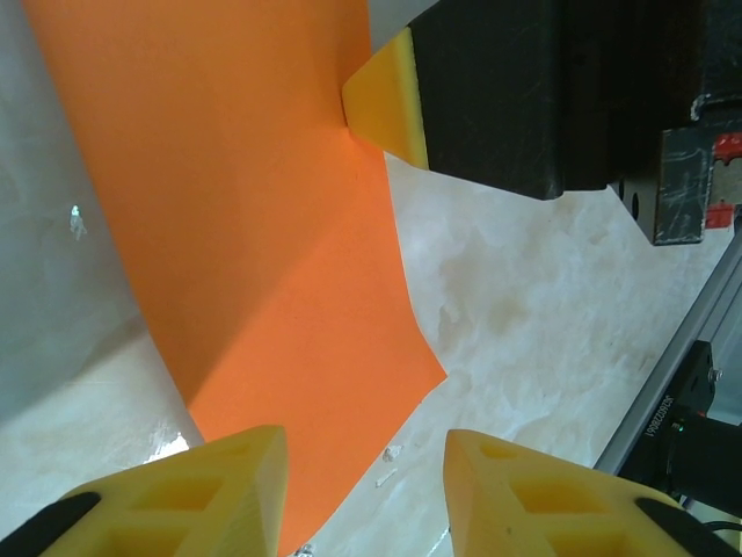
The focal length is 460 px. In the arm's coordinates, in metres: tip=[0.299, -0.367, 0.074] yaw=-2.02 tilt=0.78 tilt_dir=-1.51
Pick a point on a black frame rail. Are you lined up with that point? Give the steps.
Black frame rail: at (678, 382)
Where the gripper would land if it went straight down: (241, 379)
Offset right in the image ≈ 0.371 m
Offset up in the image ≈ -0.073 m
Image right, in the arm's axes = (cos(yaw), sin(yaw)) = (cos(-2.02), sin(-2.02)) = (-0.434, -0.901)
Image up, in the arm's axes = (-sin(yaw), cos(yaw)) = (0.901, -0.434)
Move = offset right · image right + offset up · image up = 0.371 · (-0.434, -0.901) + (-0.073) · (0.901, -0.434) = (-0.227, -0.303) m
New position = tip + move = (0.299, -0.367) + (-0.227, -0.303) = (0.072, -0.670) m
Length of the move = √((-0.227)² + (-0.303)²) = 0.379 m
Lined up (within 0.02 m)? 0.379 ≥ 0.02, so no
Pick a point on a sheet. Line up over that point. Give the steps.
Sheet: at (268, 231)
Where the gripper would land if it went straight down: (241, 379)
Offset right in the image ≈ 0.009 m
Offset up in the image ≈ 0.044 m
Image right, in the arm's axes = (cos(yaw), sin(yaw)) = (cos(-2.02), sin(-2.02)) = (-0.434, -0.901)
Image up, in the arm's axes = (-sin(yaw), cos(yaw)) = (0.901, -0.434)
Move = offset right · image right + offset up · image up = 0.009 · (-0.434, -0.901) + 0.044 · (0.901, -0.434) = (0.036, -0.027) m
New position = tip + move = (0.299, -0.367) + (0.036, -0.027) = (0.335, -0.394) m
Length of the move = √(0.036² + (-0.027)²) = 0.045 m
Lined up to begin with (within 0.02 m)? 0.045 ≥ 0.02, so no
